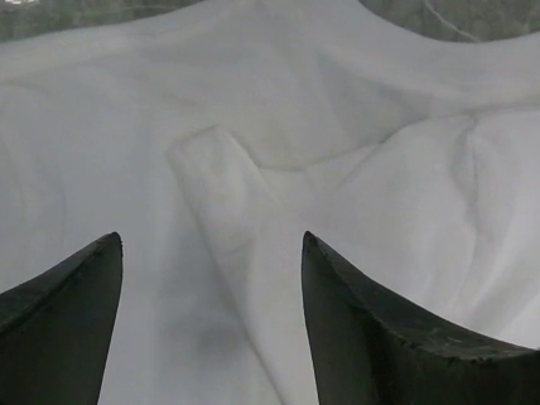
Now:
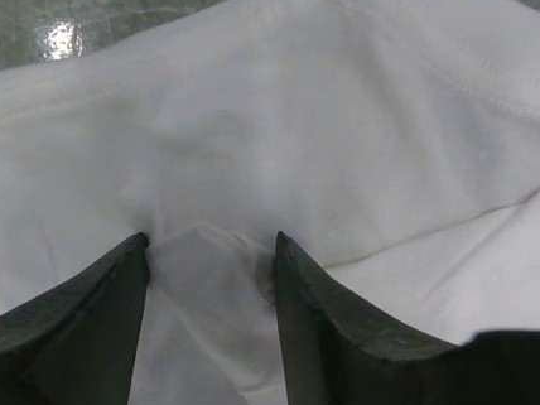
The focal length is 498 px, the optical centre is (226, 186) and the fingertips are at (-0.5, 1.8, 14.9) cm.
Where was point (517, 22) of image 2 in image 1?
[374, 26]
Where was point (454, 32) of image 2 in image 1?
[336, 30]
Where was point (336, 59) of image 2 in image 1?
[264, 43]
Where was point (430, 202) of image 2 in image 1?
[325, 137]
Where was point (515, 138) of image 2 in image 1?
[376, 98]
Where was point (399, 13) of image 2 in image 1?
[302, 16]
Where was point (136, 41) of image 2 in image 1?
[139, 24]
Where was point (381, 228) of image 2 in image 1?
[296, 152]
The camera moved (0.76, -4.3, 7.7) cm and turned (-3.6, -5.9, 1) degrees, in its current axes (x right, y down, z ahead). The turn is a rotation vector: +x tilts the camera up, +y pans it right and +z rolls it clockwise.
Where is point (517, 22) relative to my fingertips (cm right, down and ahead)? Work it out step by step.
Same point in image 1: (374, 26)
Lens distortion: small
With the camera's turn undone = (374, 26) rotated by (3.6, 5.9, -1) degrees = (433, -19)
Disparity in x = 433 - 517 = -84 px
Pixels from centre = 433 - 226 = 207 px
Depth = (focal length × move right - pixels from centre × move ahead) / disparity = (498 × 0.76 - 207 × 7.7) / (-84) = (378.48 - 1593.9) / (-84) = -1215.42 / (-84) = 14.5 cm
Right of the camera = (x - centre x) × depth / focal length = (517 - 226) × 14.5 / 498 = 8.5 cm
Down from the camera = (y - centre y) × depth / focal length = (22 - 186) × 14.5 / 498 = -4.8 cm
Offset = (right, down, depth) - fingertips = (8.5, -4.8, 14.5) - (-0.5, 1.8, 14.9) = (9.0, -6.6, -0.4) cm
Between the fingers? no
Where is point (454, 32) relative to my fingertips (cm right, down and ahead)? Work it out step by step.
Same point in image 1: (336, 30)
Lens distortion: small
With the camera's turn undone = (336, 30) rotated by (3.6, 5.9, -1) degrees = (391, -13)
Disparity in x = 391 - 454 = -63 px
Pixels from centre = 391 - 226 = 165 px
Depth = (focal length × move right - pixels from centre × move ahead) / disparity = (498 × 0.76 - 165 × 7.7) / (-63) = (378.48 - 1270.5) / (-63) = -892.02 / (-63) = 14.2 cm
Right of the camera = (x - centre x) × depth / focal length = (454 - 226) × 14.2 / 498 = 6.5 cm
Down from the camera = (y - centre y) × depth / focal length = (32 - 186) × 14.2 / 498 = -4.4 cm
Offset = (right, down, depth) - fingertips = (6.5, -4.4, 14.2) - (-0.5, 1.8, 14.9) = (7.0, -6.2, -0.7) cm
Between the fingers? no
